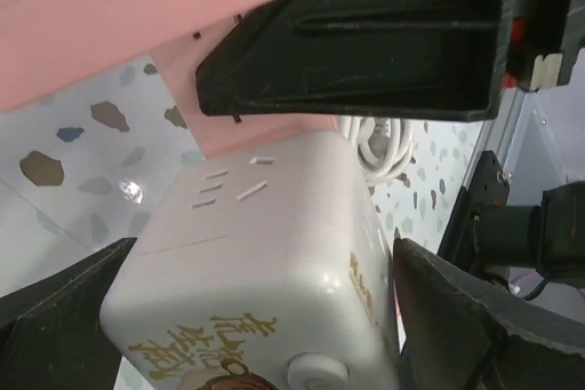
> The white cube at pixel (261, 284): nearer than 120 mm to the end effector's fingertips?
yes
